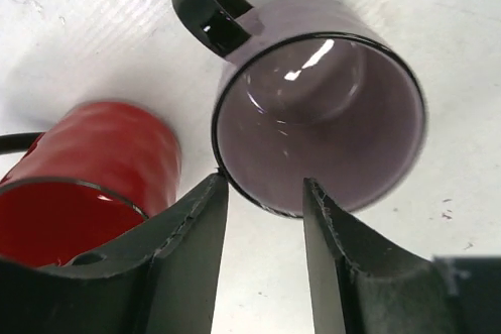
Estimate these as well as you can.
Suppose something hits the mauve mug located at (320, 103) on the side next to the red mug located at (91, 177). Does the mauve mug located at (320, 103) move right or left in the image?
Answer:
right
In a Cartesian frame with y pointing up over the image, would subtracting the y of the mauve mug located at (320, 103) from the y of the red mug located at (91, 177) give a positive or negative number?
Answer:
negative
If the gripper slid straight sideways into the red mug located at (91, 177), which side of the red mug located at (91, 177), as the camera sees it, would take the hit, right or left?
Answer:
right
